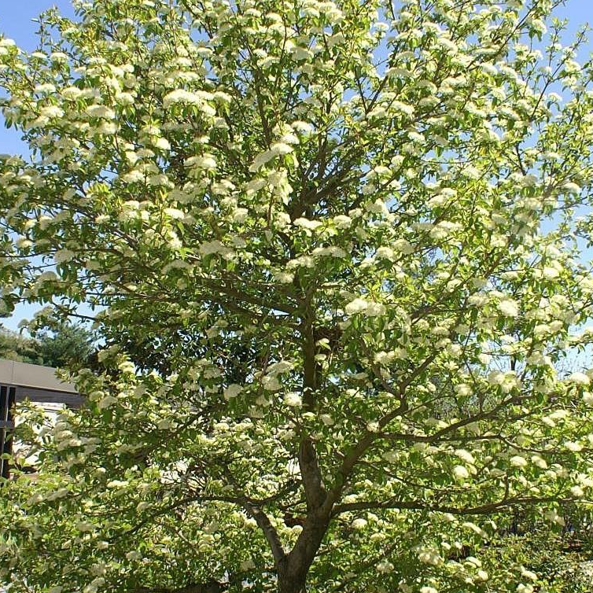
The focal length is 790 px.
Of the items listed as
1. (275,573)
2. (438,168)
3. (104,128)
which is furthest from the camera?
(275,573)

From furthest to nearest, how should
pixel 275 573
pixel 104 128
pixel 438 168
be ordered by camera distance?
pixel 275 573
pixel 438 168
pixel 104 128

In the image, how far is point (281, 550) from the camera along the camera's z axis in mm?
5040

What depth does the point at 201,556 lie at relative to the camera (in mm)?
5401

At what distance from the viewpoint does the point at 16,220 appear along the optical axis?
4.00 m

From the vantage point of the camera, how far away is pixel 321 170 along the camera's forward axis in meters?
4.66

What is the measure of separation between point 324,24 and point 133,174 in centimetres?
143

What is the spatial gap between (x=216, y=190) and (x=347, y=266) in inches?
28.3

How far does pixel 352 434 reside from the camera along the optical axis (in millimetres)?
4067

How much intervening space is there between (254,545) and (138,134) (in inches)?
119

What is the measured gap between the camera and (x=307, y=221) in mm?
3543

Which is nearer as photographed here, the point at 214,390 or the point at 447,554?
the point at 214,390

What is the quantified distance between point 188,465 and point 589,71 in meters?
3.56

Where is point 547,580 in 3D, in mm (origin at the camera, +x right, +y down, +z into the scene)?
(1808, 2045, 5663)

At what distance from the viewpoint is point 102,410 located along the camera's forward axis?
14.1ft

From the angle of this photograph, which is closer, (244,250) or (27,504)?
(244,250)

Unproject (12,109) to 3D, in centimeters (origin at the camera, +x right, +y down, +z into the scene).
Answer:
(-134, -88, 380)

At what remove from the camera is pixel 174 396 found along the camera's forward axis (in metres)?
4.69

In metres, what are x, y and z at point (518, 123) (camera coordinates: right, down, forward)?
(1.25, -0.98, 4.40)

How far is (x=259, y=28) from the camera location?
13.5 feet

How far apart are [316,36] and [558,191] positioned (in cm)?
155

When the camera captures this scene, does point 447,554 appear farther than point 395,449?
Yes

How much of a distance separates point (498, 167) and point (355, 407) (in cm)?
159
